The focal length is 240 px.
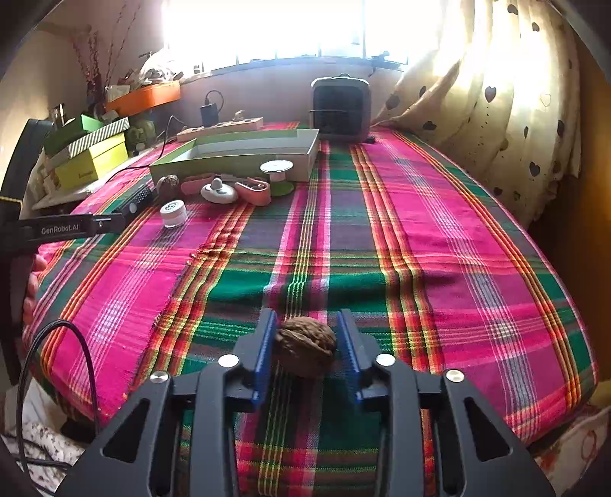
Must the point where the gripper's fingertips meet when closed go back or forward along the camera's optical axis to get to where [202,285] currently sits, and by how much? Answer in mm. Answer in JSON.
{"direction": "forward", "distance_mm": 23}

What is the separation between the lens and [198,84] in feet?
1.994

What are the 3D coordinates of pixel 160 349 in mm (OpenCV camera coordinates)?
(-85, 55, 113)

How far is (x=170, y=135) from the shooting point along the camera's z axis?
2.192 feet

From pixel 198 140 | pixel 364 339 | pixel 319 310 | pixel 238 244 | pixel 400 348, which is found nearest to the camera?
pixel 364 339

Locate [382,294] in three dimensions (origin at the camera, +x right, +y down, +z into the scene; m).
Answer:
(0.050, 0.024, 0.141)

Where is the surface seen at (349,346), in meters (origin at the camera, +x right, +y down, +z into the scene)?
(0.018, 0.036, 0.087)

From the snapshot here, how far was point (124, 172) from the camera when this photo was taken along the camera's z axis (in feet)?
1.340

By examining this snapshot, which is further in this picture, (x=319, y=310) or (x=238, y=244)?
(x=238, y=244)

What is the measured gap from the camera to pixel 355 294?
0.463 ft

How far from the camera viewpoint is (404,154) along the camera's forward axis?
374 millimetres

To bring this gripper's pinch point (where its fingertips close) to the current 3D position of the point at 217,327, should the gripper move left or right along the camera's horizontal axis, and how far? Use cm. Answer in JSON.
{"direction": "left", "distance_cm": 5.1}

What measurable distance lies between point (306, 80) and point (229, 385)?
781 mm

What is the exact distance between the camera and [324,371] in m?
0.100

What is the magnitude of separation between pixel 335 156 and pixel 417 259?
9.65 inches

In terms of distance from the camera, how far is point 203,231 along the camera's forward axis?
0.665ft

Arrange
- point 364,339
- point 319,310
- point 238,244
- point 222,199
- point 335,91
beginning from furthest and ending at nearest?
point 335,91 > point 222,199 > point 238,244 > point 319,310 > point 364,339

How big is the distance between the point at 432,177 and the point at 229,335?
12.98 inches

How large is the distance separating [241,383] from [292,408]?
0.129 feet

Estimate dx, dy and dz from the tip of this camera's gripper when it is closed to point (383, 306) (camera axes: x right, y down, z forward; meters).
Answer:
(0.048, -0.006, 0.007)

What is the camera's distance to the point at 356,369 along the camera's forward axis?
0.239 feet

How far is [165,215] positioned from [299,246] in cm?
13.7

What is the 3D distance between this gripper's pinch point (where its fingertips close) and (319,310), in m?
0.011

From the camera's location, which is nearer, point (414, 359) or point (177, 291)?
point (414, 359)

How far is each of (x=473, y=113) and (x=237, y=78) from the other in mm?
741

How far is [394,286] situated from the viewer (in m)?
0.143

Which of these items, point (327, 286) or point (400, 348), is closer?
point (400, 348)
